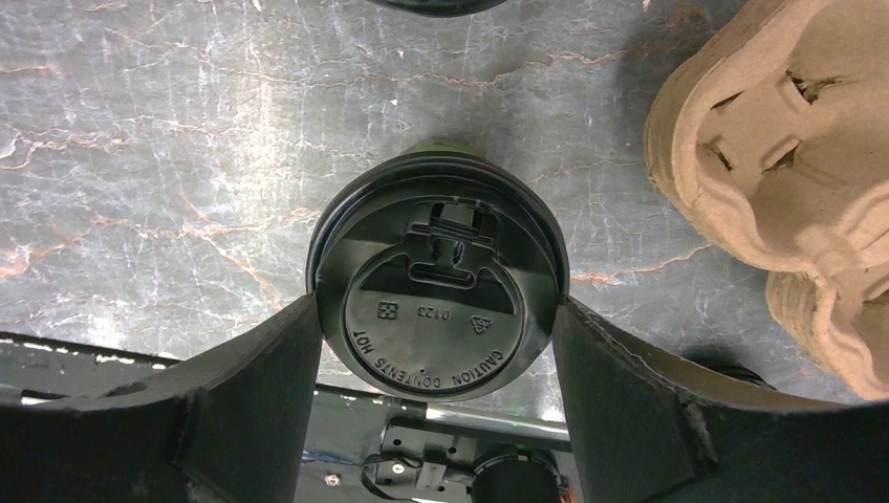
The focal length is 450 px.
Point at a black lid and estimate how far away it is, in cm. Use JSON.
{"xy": [436, 269], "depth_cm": 13.9}
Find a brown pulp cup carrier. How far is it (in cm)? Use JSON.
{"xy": [766, 128], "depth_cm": 21.6}
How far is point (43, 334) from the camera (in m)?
0.296
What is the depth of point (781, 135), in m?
0.218
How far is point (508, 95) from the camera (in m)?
0.239
